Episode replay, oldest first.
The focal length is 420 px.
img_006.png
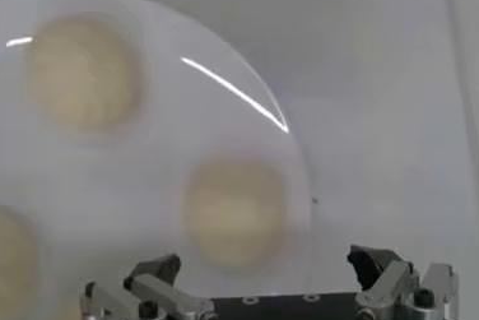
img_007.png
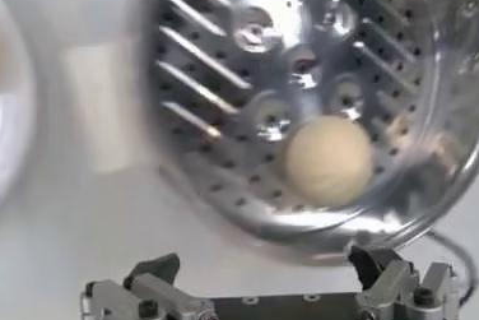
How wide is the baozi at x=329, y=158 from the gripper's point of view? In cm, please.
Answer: approx. 8.0 cm
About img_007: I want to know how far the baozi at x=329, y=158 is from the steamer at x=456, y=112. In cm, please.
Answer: approx. 13.8 cm
